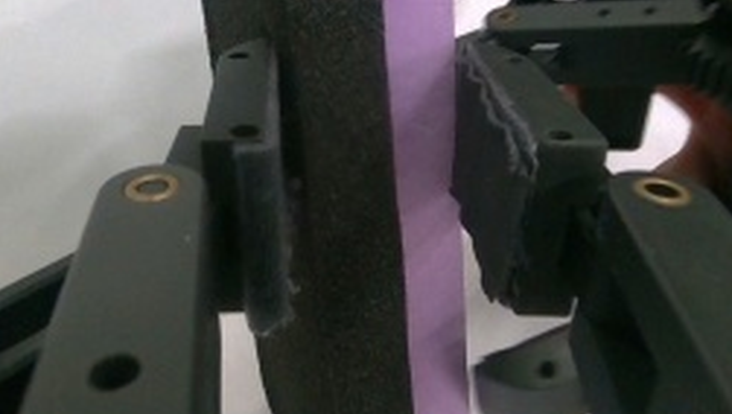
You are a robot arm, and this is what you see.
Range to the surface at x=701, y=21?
14.6 cm

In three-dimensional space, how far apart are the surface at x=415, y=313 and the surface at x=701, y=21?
9.7 cm

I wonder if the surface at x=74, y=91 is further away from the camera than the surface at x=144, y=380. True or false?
True

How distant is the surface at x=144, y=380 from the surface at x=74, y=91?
13.5 cm

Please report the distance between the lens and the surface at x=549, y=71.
15.9 cm

